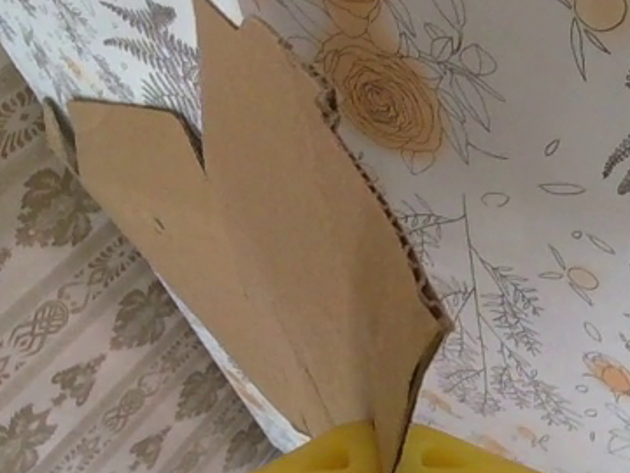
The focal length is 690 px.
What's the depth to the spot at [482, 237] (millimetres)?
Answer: 209 millimetres, roughly.
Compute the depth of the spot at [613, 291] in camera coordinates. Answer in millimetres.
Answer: 185 millimetres, roughly.
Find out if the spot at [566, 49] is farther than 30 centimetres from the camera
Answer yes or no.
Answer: no
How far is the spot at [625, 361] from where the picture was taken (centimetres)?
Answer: 20.7 centimetres, roughly.
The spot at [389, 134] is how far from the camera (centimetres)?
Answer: 20.2 centimetres, roughly.
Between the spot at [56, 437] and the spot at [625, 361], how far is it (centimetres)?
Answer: That's roughly 48.5 centimetres.
